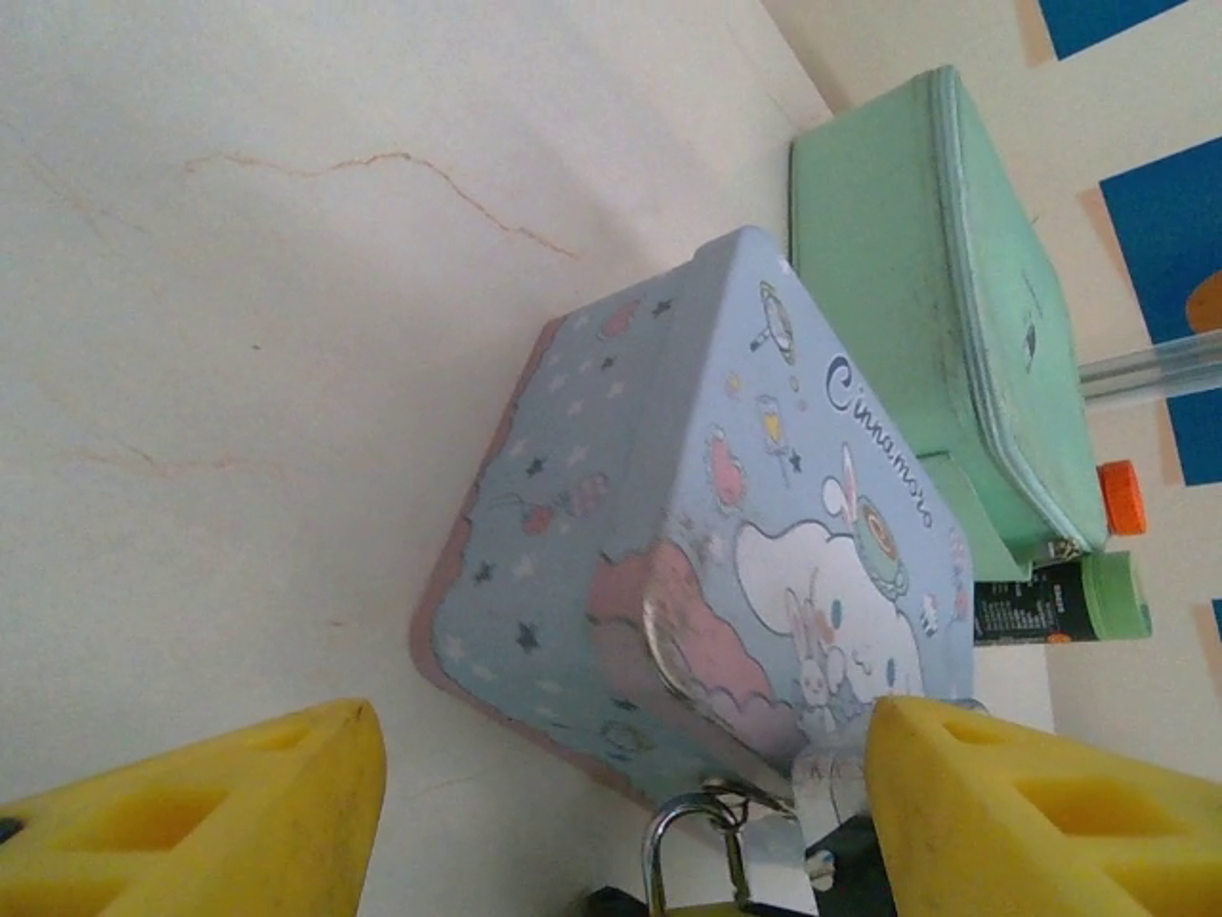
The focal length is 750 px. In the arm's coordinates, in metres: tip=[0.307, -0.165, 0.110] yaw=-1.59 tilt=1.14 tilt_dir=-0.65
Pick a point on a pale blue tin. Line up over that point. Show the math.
Pale blue tin: pixel (707, 554)
Going straight down, the gripper lands at: (256, 736)
Offset right in the picture ≈ 0.052 m
Offset up in the picture ≈ 0.035 m
Picture right, in the arm's axes = (cos(yaw), sin(yaw)) = (cos(-1.59), sin(-1.59)) = (-0.019, -1.000)
Picture up, in the arm's axes = (-sin(yaw), cos(yaw)) = (1.000, -0.019)
Move = offset right * picture right + offset up * picture up = 0.052 * (-0.019, -1.000) + 0.035 * (1.000, -0.019) = (0.034, -0.053) m
Target = tip + move = (0.307, -0.165) + (0.034, -0.053) = (0.341, -0.218) m
Length of the move = sqrt(0.034^2 + (-0.053)^2) = 0.063 m
Lined up to begin with (within 0.02 m)? 0.063 >= 0.02, so no
